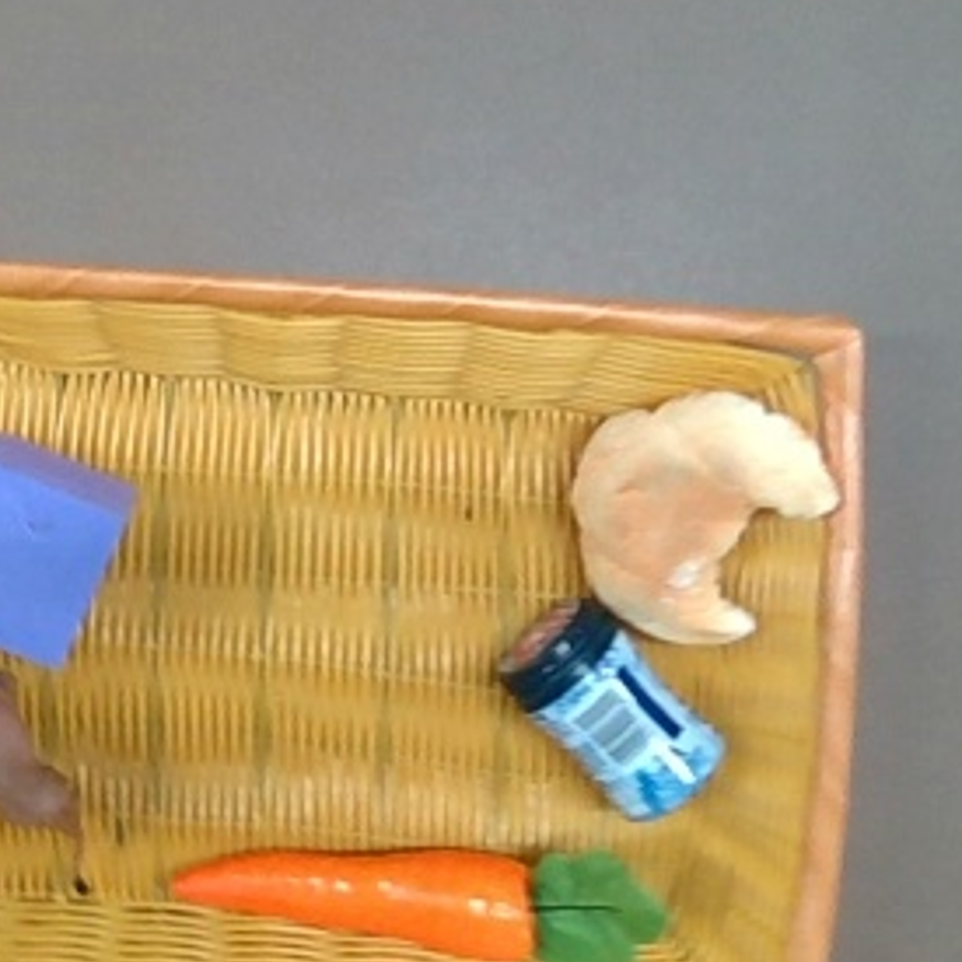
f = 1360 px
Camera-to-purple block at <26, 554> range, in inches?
18.8 in
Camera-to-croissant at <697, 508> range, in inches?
19.0 in
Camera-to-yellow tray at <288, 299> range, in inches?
18.3 in
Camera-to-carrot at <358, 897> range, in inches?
21.0 in
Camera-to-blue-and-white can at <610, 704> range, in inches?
19.7 in
